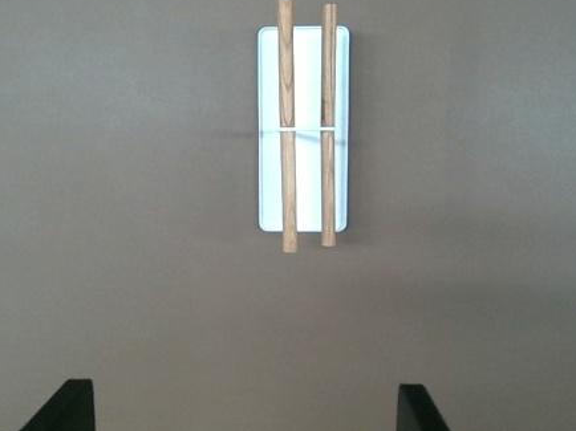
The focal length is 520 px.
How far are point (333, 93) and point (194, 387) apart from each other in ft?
1.348

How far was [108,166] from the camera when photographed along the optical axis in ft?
2.067

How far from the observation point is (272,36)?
23.66 inches

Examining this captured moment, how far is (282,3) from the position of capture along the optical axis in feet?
1.568

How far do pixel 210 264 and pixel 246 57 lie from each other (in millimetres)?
255

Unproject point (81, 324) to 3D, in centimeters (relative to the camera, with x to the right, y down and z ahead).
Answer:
(-26.7, 14.1, 65.7)

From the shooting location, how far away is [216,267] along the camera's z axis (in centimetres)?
64.4

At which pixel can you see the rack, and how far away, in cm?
(301,127), 55.4 cm

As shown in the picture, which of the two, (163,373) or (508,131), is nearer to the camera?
(508,131)

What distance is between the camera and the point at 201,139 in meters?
0.623

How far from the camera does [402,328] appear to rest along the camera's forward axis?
2.127 ft

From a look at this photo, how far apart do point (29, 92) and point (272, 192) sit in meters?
0.321

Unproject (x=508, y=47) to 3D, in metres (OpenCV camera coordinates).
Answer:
(0.257, -0.196, 0.601)

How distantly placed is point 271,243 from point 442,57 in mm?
300

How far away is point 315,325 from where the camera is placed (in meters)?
0.650

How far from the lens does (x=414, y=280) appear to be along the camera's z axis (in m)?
0.640
